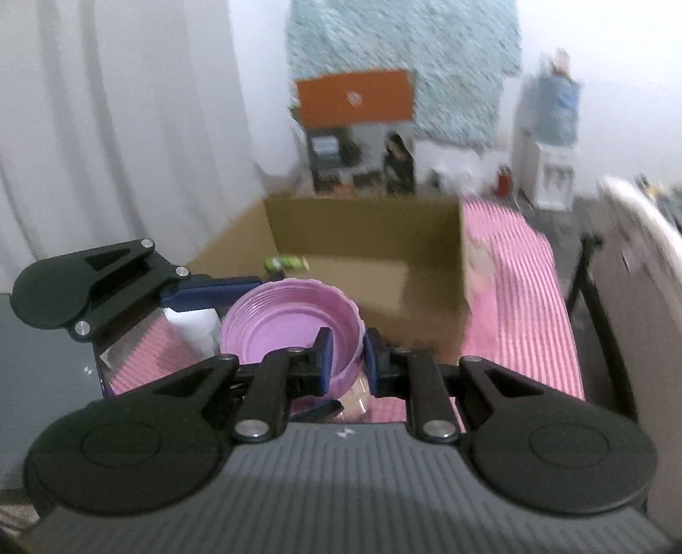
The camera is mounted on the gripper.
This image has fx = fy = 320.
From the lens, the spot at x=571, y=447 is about 4.0 cm away.
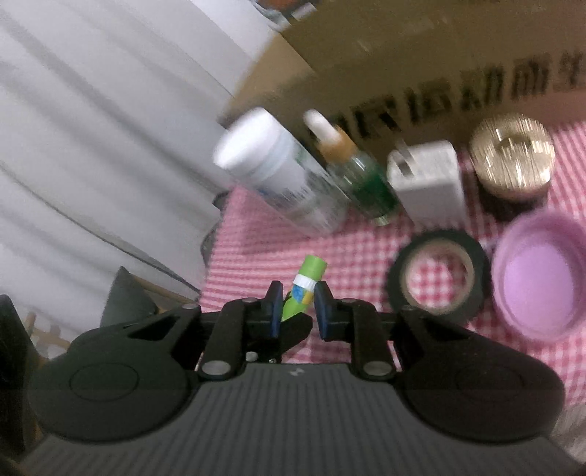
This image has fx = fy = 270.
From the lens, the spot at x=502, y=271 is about 12.2 cm away.
